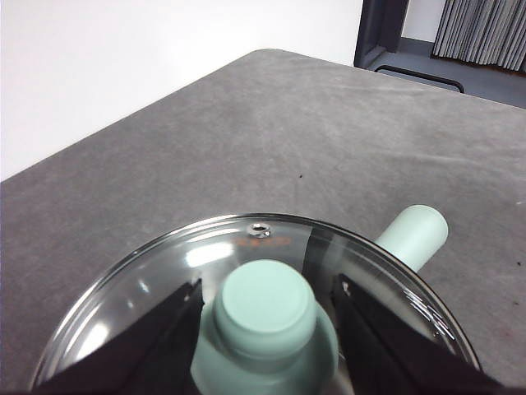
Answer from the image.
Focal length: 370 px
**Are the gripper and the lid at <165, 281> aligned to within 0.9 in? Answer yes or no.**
no

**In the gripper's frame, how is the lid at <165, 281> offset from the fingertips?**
2.0 in left, 1.1 in down, 1.9 in forward

